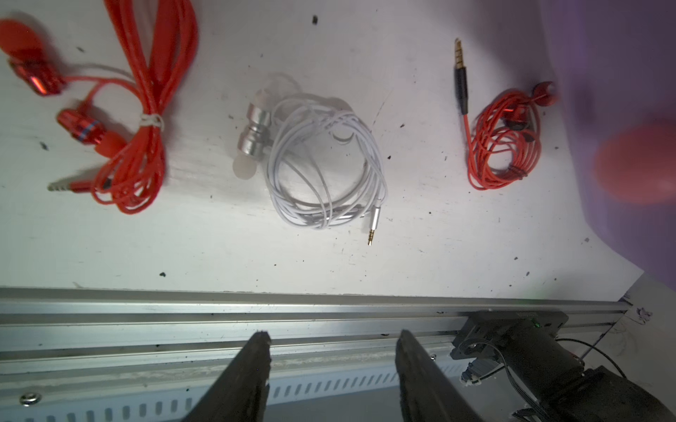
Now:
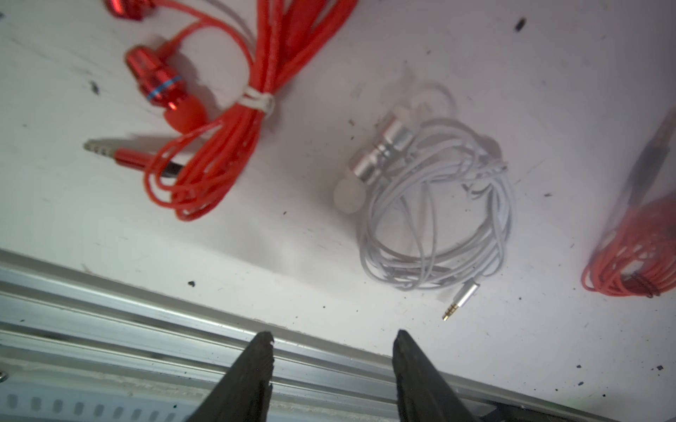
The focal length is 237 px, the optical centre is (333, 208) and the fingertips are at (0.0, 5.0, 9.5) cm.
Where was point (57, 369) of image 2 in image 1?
[78, 380]
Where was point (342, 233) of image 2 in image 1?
[261, 200]
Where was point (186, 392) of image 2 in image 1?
[192, 373]
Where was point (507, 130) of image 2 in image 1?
[344, 88]
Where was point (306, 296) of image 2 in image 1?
[256, 260]
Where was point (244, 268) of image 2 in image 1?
[198, 249]
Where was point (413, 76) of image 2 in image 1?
[259, 73]
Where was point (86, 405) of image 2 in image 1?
[113, 409]
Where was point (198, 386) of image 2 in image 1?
[200, 365]
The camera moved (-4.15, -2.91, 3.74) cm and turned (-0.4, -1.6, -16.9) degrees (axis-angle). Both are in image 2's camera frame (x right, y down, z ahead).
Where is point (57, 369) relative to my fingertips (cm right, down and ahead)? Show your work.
Match in image 1: (78, 380)
Lens distortion: small
With the camera's turn undone = (78, 380) rotated by (0.4, 1.6, 16.9) degrees = (56, 295)
Shift in y = 295 − 369 = -74 px
Pixels from centre = 295 − 208 = 87 px
Depth = (focal length × move down − pixels from centre × move ahead) ÷ shift = (237 × (-2.91) − 87 × 3.74) ÷ (-74) = (-689.67 − 325.38) ÷ (-74) = -1015.05 ÷ (-74) = 13.7 cm
Right of the camera ≈ -16.0 cm
Down from the camera ≈ 8.8 cm
From the fingertips = (right, down, depth) − fingertips = (-16.0, 8.8, 13.7) − (0.0, 5.0, 9.5) = (-16.0, 3.8, 4.2) cm
Would closing now pinch that exact spot? no
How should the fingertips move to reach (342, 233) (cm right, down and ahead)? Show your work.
Match in image 1: (261, 200)
Lens distortion: small
With the camera's turn undone = (261, 200) rotated by (0.4, 1.6, 16.9) degrees = (274, 179)
Shift in x = 274 − 342 = -68 px
Pixels from centre = 274 − 333 = -59 px
Depth = (focal length × move right − pixels from centre × move ahead) ÷ shift = (237 × (-4.15) − (-59) × 3.74) ÷ (-68) = (-983.55 − (-220.66)) ÷ (-68) = -762.89 ÷ (-68) = 11.2 cm
Right of the camera = (x − centre x) × depth ÷ focal length = (342 − 333) × 11.2 ÷ 237 = 0.4 cm
Down from the camera = (y − centre y) × depth ÷ focal length = (233 − 208) × 11.2 ÷ 237 = 1.2 cm
From the fingertips = (right, down, depth) − fingertips = (0.4, 1.2, 11.2) − (0.0, 5.0, 9.5) = (0.4, -3.8, 1.7) cm
Would closing now pinch that exact spot? no
